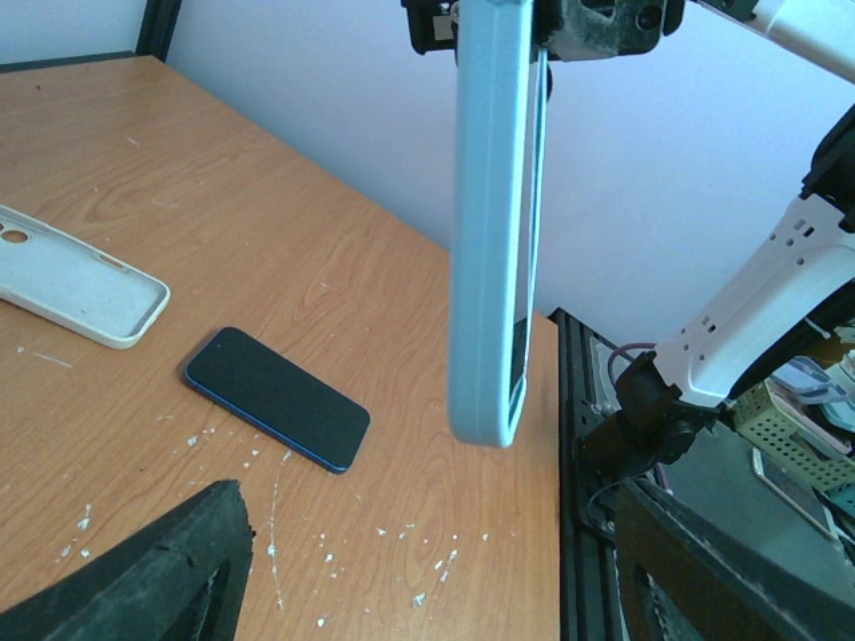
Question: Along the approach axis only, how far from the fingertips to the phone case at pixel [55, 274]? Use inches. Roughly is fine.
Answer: 11 in.

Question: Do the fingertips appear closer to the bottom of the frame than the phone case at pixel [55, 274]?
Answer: Yes.

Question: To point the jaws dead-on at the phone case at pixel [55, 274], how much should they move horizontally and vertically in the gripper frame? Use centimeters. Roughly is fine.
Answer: 28 cm to the left, then 6 cm down.

